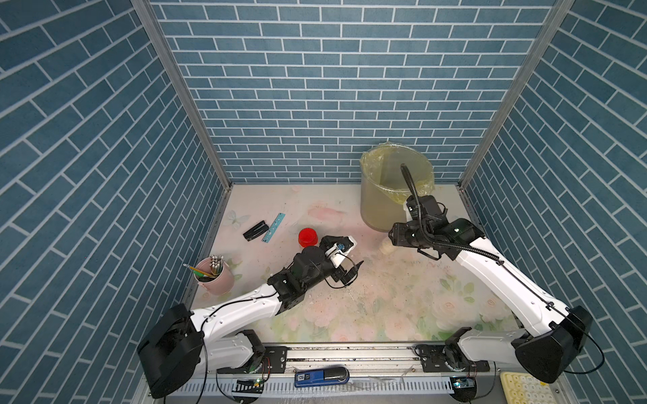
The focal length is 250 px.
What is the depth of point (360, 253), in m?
0.993
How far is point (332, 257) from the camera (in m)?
0.656
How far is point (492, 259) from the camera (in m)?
0.468
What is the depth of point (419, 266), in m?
0.961
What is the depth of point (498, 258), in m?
0.461
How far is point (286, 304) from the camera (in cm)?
58.3
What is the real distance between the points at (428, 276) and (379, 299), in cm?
22.0
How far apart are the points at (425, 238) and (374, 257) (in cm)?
44.7
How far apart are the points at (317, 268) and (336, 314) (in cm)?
33.1
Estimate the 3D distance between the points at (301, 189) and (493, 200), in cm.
85.8
